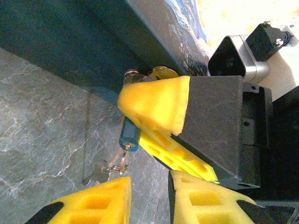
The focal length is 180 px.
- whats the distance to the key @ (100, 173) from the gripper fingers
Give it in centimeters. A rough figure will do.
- About 6 cm from the key @ (100, 173).
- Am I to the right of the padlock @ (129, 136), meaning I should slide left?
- Yes.
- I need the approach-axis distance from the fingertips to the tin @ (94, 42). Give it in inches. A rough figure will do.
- About 1 in, forward only.
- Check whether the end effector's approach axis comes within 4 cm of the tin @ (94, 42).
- No.
